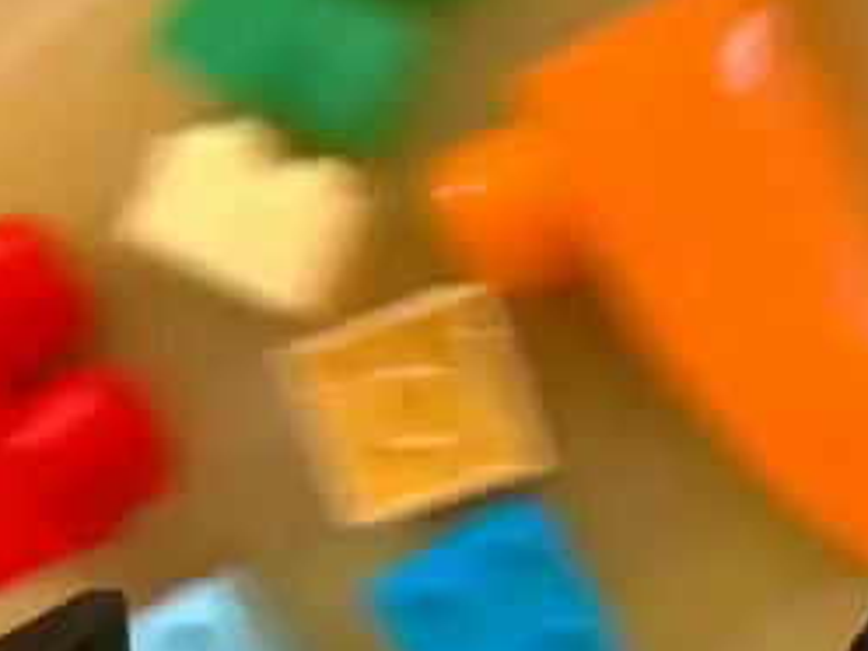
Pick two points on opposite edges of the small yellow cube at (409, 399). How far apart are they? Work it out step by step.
True size ≈ 3.4 cm
Edge pixels: (379, 308), (446, 507)
Size in pixels = √((446 - 379)² + (507 - 308)²) = 210 px
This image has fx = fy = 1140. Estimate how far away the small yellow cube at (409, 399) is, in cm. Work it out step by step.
Distance from the camera = focal length × true size / size in pixels = 1140 × 3.4 / 210 = 18.5 cm
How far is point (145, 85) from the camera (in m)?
0.22
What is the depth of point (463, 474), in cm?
18.3
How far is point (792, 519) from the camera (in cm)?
19.8
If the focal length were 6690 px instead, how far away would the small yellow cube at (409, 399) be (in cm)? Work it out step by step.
Distance from the camera = focal length × true size / size in pixels = 6690 × 3.4 / 210 = 108.3 cm
